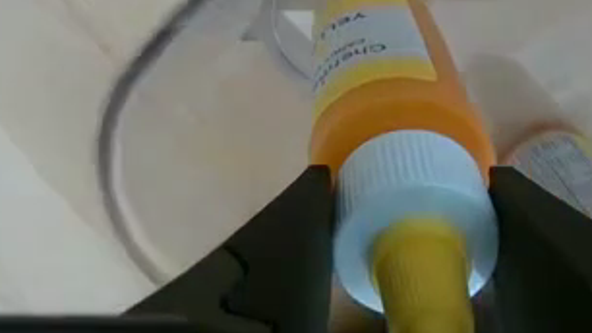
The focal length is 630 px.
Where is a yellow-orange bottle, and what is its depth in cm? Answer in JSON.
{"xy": [401, 144], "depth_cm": 9.9}
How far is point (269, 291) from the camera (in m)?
0.064
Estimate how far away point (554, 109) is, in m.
0.213
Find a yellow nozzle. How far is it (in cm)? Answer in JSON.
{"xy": [422, 266], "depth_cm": 8.5}
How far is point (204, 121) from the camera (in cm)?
21.0
